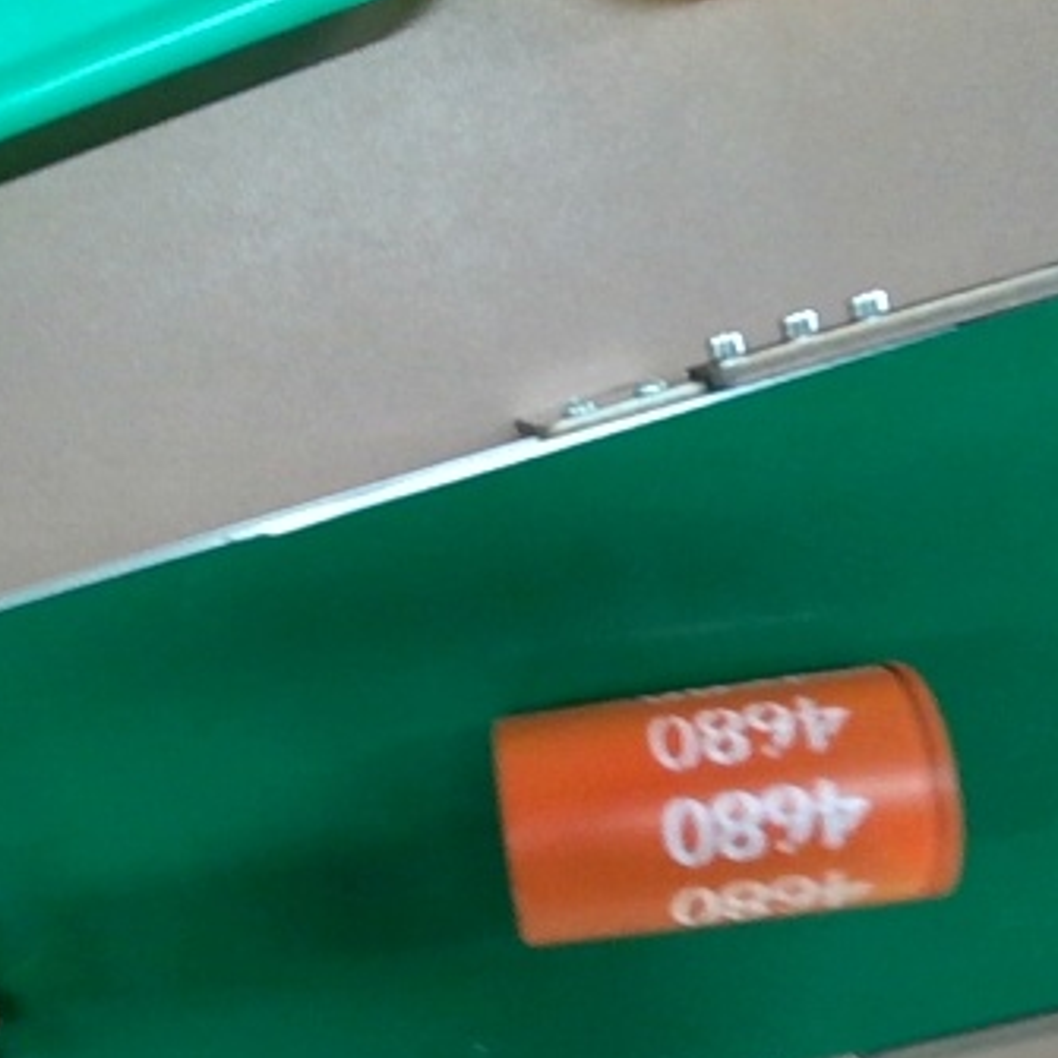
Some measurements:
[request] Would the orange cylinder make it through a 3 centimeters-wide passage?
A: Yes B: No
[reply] B
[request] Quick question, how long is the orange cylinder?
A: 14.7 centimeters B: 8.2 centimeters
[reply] B
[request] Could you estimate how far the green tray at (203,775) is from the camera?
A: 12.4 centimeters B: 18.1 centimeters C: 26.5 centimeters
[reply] C
